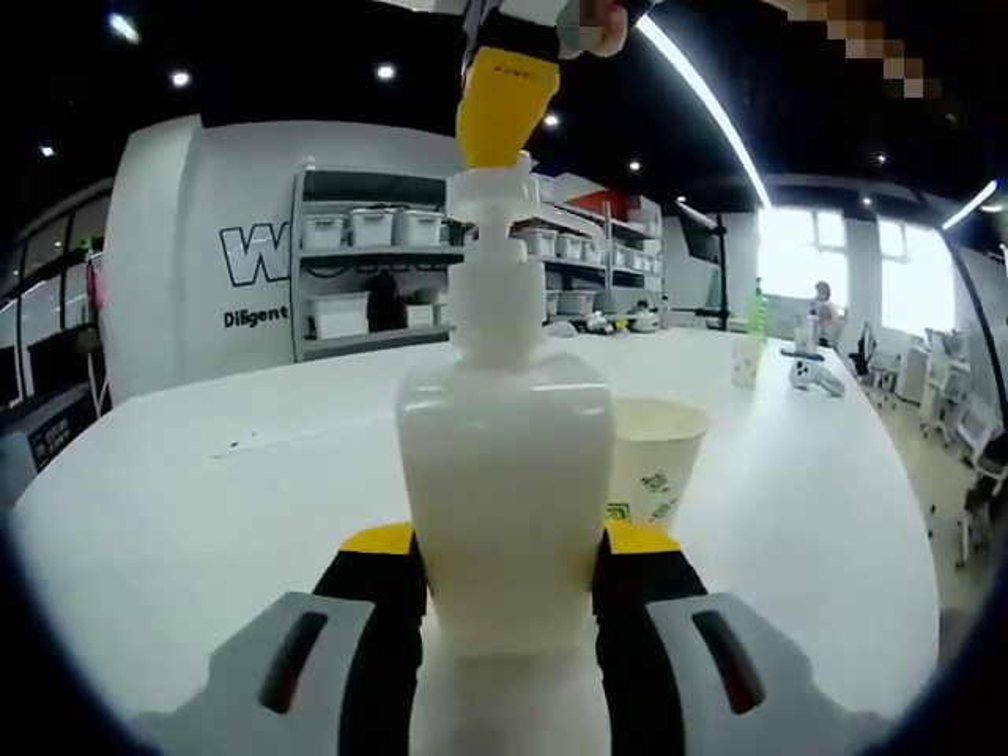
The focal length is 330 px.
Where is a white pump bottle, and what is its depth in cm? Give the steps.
Location: (506, 424)
Edges: (397, 423), (609, 393)
Size in the image = √((609 − 397)² + (423 − 393)²) = 214 px
Actual size ≈ 5.4 cm
Distance = focal length × actual size ÷ size in the image = 330 × 5.4 ÷ 214 = 8.3 cm
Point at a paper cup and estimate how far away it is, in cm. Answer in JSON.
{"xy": [649, 429], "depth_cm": 18.4}
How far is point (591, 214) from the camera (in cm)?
332.9
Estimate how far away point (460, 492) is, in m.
0.08
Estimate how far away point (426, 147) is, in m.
2.65
